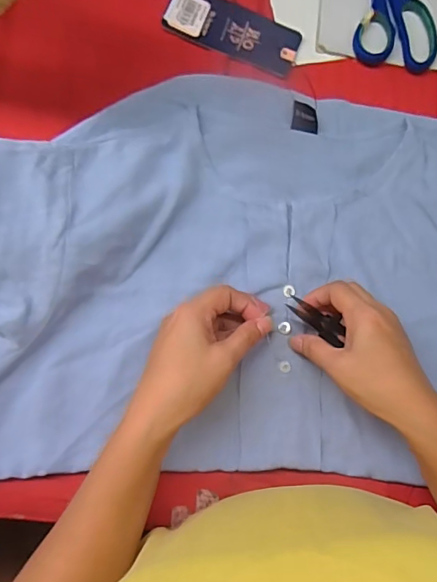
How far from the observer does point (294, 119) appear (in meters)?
0.431

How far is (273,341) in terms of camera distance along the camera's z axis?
1.259 ft

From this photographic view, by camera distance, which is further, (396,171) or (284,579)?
(396,171)

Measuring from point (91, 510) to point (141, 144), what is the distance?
0.963 ft

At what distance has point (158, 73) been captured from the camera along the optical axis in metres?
0.460

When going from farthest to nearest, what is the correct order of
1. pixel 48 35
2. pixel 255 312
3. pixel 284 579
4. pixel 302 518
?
1. pixel 48 35
2. pixel 255 312
3. pixel 302 518
4. pixel 284 579

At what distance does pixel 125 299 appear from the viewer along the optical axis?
0.411 m

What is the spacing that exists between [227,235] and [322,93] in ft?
0.533

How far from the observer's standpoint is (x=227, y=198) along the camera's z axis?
1.386 ft

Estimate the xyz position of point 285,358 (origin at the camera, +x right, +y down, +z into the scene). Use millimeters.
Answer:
(59, 60, 382)

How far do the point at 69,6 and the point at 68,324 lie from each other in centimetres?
27.8

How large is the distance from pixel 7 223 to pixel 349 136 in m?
0.295

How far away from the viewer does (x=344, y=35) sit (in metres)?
0.457

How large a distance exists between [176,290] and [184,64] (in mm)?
206

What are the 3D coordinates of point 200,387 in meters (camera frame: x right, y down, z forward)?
(-0.011, 0.070, 0.318)

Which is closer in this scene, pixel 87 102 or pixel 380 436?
pixel 380 436

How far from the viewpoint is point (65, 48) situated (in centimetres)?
46.4

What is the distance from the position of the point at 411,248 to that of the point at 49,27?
0.371 m

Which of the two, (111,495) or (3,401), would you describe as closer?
(111,495)

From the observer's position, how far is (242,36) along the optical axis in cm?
46.3

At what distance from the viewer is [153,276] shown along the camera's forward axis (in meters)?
0.417

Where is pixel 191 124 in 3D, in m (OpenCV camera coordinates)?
(-0.018, -0.138, 0.433)

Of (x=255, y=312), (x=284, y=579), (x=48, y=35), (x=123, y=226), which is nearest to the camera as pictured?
(x=284, y=579)
